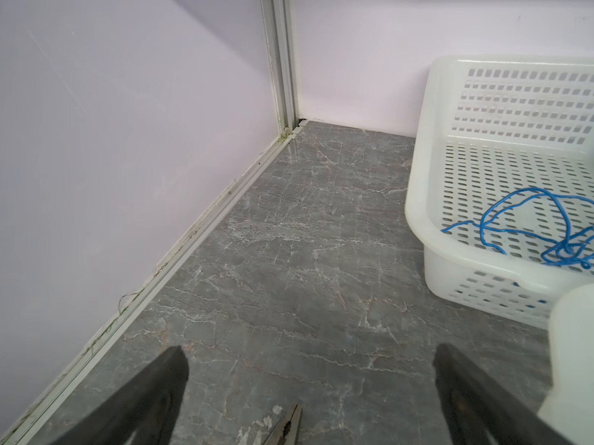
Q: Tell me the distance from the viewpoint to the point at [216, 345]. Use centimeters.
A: 22.7 centimeters
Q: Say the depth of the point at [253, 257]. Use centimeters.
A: 28.5 centimeters
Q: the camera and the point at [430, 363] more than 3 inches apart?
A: yes
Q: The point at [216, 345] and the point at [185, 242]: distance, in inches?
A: 7.2 inches
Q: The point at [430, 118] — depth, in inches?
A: 9.5 inches
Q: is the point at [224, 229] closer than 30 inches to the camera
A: yes
